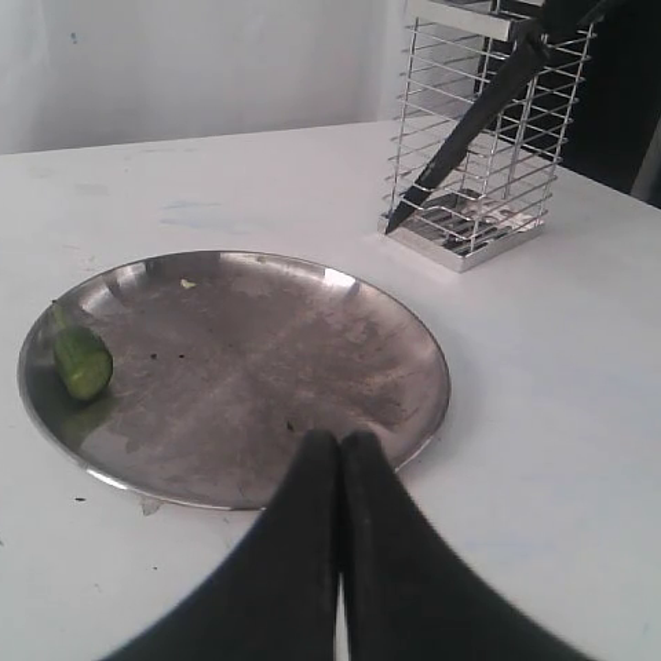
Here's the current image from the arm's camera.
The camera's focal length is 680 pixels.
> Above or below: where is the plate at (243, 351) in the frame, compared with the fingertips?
The plate at (243, 351) appears above the fingertips in the frame.
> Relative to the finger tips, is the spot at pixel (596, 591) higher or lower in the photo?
In the photo, the spot at pixel (596, 591) appears lower than the finger tips.
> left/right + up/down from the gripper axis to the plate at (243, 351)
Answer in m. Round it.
Shift 0.06 m left and 0.12 m down.
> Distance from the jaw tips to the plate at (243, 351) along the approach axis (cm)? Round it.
Roughly 32 cm ahead of the tips.
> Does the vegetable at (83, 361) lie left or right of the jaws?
The answer is left.
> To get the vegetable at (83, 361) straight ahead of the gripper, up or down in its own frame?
Shift down.
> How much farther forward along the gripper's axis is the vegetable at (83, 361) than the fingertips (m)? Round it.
Roughly 0.25 m.
